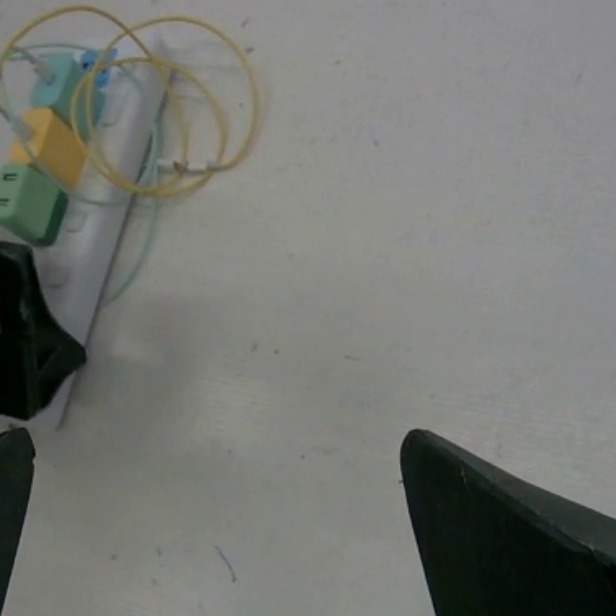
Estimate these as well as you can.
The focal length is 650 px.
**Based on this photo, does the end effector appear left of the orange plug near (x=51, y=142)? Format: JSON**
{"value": false}

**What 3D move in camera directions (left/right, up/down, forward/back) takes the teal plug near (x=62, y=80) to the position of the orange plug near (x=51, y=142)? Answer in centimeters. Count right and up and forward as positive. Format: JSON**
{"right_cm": -0.2, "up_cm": -5.0, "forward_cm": -2.1}

